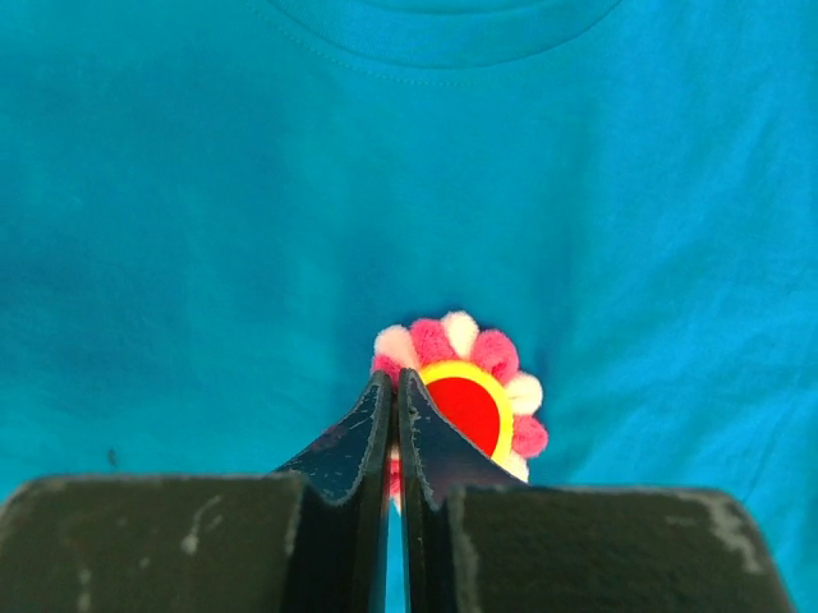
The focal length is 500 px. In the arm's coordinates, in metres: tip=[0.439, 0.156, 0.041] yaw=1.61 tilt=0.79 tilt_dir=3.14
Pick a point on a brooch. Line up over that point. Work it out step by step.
Brooch: at (474, 396)
Where the gripper would land: (394, 366)
Offset right in the image ≈ 0.026 m
Offset up in the image ≈ -0.008 m
Image right, in the arm's axes = (cos(yaw), sin(yaw)) = (cos(1.61), sin(1.61)) = (-0.039, 0.999)
Image up, in the arm's axes = (-sin(yaw), cos(yaw)) = (-0.999, -0.039)
Move = offset right * image right + offset up * image up = 0.026 * (-0.039, 0.999) + (-0.008) * (-0.999, -0.039) = (0.007, 0.026) m
Goal = tip + move = (0.439, 0.156) + (0.007, 0.026) = (0.446, 0.182) m
Distance to move = sqrt(0.007^2 + 0.026^2) = 0.027 m
Lined up already (within 0.02 m)? 0.027 >= 0.02, so no
